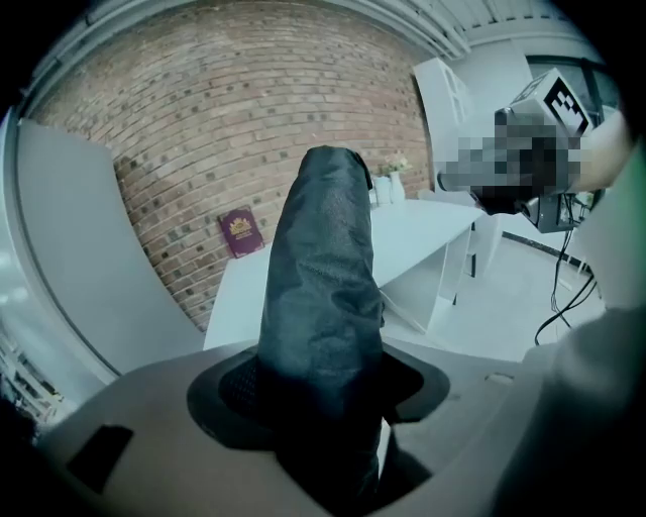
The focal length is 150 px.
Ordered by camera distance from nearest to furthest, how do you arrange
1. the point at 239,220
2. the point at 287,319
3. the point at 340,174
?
the point at 287,319 < the point at 340,174 < the point at 239,220

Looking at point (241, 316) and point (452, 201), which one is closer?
point (241, 316)

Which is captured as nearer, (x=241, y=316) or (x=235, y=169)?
(x=241, y=316)

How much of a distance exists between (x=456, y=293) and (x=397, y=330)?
528mm

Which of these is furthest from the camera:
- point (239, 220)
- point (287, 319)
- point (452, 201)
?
point (452, 201)

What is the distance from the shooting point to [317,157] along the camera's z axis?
110mm

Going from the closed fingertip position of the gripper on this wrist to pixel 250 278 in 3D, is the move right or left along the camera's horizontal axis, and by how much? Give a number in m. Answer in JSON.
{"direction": "left", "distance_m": 0.252}

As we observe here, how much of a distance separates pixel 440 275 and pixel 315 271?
0.786 meters

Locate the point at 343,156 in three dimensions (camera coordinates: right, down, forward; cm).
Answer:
(1.7, -8.5, 11.1)

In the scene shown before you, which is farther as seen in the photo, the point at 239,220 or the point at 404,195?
the point at 404,195

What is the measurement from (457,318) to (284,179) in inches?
55.69

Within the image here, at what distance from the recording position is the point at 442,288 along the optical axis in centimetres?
95.1

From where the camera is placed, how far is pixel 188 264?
2.057ft

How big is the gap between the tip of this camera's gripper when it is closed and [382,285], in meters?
0.241

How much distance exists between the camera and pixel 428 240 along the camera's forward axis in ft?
1.401

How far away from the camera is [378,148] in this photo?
0.874m

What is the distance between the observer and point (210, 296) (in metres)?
0.728

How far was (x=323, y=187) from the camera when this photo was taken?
9.9 cm

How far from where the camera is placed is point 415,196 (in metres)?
1.184

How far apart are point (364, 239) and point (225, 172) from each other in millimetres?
786

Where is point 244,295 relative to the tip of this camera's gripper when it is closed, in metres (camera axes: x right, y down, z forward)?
(-0.231, 0.049, 0.293)

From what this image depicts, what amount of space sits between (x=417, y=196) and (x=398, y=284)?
34.04 inches

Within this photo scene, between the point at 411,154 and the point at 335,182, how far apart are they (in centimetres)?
142.4

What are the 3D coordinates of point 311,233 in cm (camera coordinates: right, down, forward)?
(-0.7, -1.5, 8.7)

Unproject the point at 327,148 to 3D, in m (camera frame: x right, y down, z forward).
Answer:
(0.004, -0.094, 0.113)

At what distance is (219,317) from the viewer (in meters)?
0.335

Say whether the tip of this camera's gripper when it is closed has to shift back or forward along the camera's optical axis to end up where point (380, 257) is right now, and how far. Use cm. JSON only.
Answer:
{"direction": "forward", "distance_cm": 30.0}
